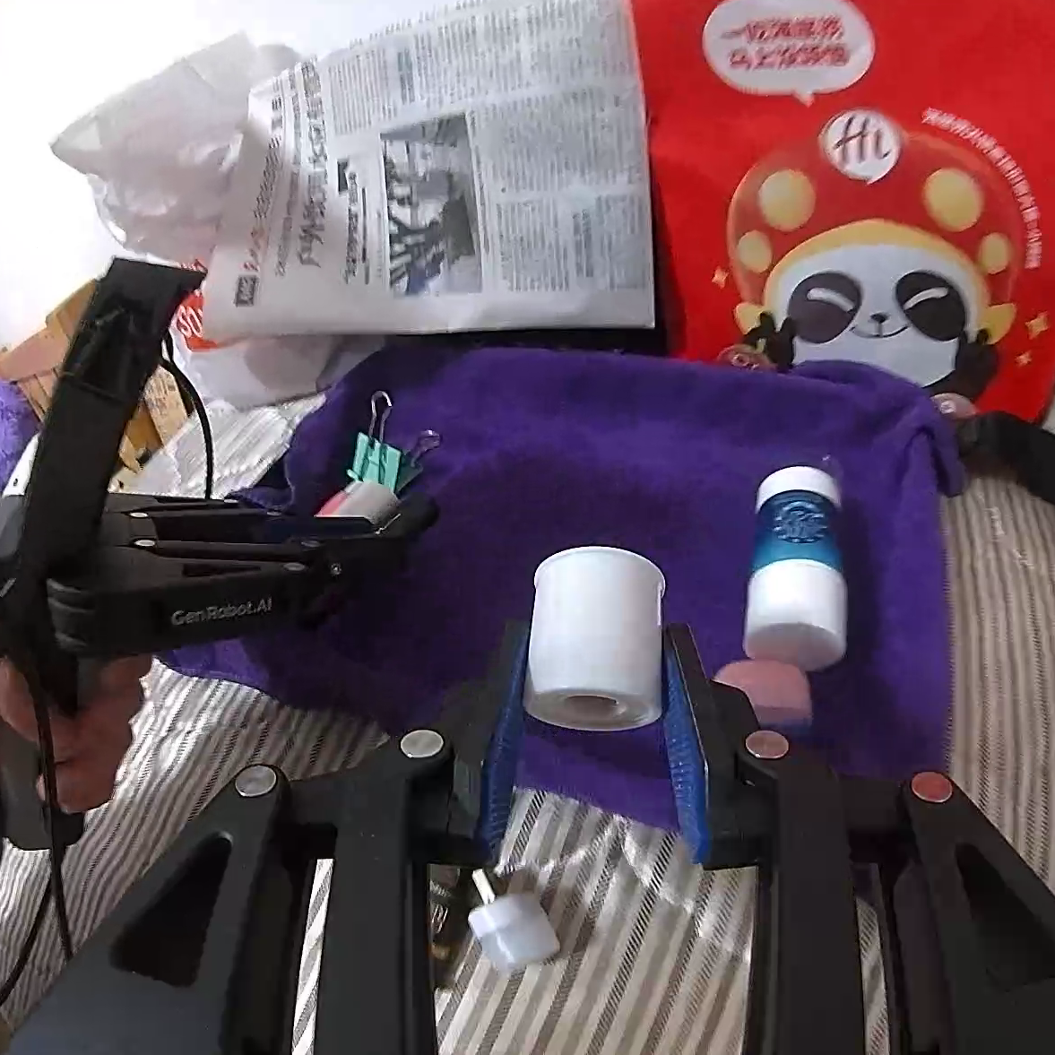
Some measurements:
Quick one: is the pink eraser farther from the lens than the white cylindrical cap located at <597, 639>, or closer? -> Farther
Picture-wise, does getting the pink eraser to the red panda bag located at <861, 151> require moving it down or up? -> Up
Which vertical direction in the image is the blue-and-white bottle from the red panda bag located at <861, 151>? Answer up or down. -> Down
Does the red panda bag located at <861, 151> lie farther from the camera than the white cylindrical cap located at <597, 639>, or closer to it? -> Farther
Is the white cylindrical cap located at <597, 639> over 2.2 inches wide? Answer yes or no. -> No
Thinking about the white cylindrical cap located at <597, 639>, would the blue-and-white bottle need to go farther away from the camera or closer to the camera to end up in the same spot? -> Closer
